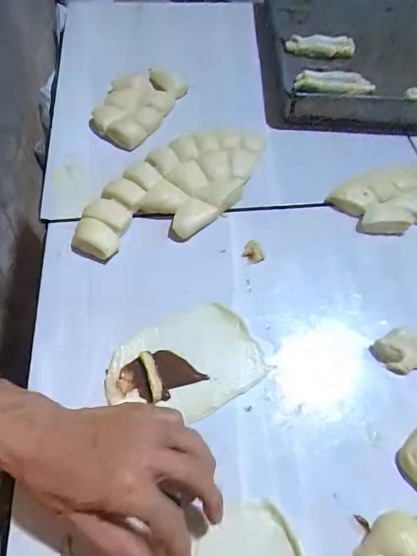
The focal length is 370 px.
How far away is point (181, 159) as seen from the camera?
46.7 centimetres

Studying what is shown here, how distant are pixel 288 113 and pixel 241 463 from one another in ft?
1.441

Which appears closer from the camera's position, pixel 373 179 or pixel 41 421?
pixel 41 421

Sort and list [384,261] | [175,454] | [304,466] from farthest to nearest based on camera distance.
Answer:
1. [384,261]
2. [304,466]
3. [175,454]

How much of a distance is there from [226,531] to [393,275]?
11.87 inches

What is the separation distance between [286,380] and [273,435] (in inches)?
2.00

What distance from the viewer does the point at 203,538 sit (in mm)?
288

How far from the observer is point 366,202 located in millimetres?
441

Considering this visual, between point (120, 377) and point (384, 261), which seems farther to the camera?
point (384, 261)

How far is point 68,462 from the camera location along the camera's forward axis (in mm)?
243

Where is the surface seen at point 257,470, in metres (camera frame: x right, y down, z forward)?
(0.041, 0.161, 0.312)

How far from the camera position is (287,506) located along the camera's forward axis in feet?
0.983

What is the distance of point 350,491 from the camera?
0.308m

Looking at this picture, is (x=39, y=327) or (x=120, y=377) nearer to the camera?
(x=120, y=377)

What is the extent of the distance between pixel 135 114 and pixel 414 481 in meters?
0.504

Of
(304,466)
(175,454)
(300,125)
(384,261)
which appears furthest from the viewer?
(300,125)

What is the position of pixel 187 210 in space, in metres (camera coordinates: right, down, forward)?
(-0.024, -0.078, 0.429)

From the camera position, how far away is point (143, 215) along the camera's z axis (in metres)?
0.437

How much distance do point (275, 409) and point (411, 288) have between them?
20.1 centimetres

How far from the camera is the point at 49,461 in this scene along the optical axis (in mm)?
246

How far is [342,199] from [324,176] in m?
0.121

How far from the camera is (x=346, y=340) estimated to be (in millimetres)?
376

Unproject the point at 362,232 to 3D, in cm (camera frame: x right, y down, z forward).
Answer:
(18.0, -5.3, 43.6)
